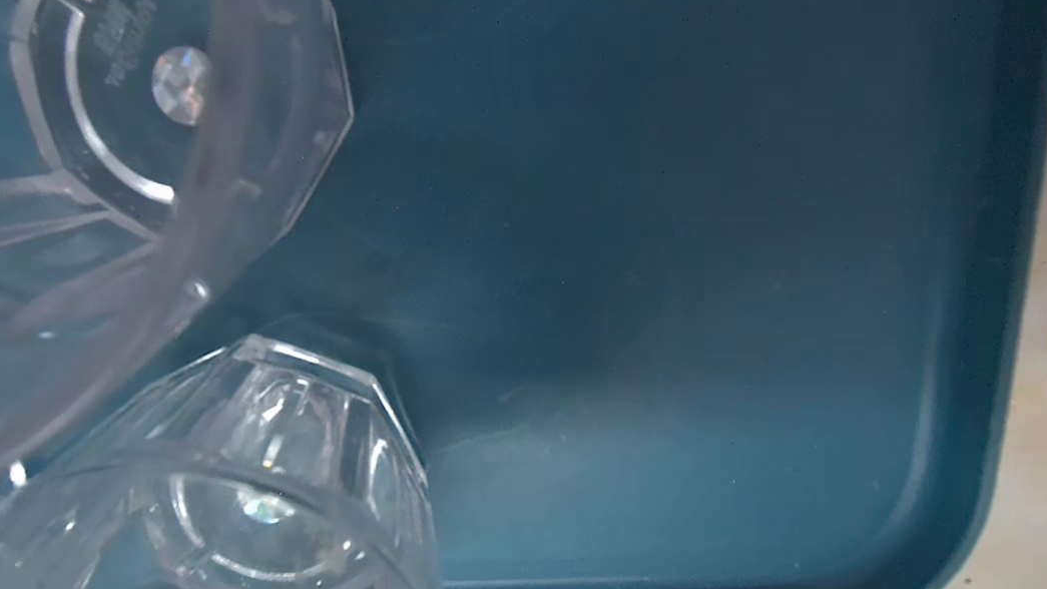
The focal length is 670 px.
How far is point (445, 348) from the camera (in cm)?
15.3
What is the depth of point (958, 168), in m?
0.140
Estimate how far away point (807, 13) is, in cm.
13.6
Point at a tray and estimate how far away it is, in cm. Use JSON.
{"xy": [663, 234], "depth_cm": 14.6}
